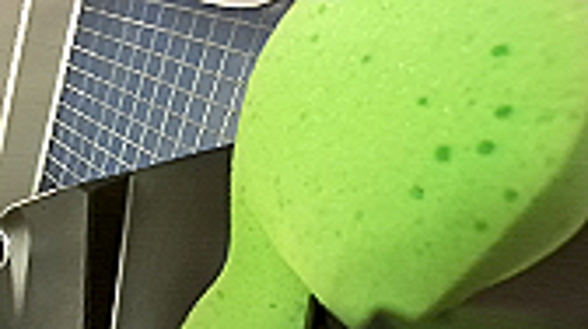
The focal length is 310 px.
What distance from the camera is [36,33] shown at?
2.442 ft

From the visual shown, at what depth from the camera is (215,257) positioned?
0.282 metres

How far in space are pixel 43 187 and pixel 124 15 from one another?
0.534m

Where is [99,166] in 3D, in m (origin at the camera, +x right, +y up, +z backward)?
(-0.450, 0.002, -0.737)

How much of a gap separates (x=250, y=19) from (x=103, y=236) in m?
0.426

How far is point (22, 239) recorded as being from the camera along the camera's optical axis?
0.380 m

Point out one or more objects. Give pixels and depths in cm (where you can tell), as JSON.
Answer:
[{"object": "sponge", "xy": [393, 148]}, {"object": "blue mosaic floor", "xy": [148, 96], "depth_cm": 66.1}]

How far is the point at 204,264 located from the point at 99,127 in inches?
24.23

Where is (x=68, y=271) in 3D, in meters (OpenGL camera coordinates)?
(-0.238, -0.114, -0.332)

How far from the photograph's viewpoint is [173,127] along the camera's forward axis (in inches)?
24.69

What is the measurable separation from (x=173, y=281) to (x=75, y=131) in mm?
680

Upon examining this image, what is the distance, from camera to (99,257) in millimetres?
333

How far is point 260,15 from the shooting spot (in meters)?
0.539

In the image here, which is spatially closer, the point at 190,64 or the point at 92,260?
the point at 92,260

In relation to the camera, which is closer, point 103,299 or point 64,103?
point 103,299

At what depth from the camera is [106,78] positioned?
2.380 feet

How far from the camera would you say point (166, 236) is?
1.050 feet

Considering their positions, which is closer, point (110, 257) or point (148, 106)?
point (110, 257)
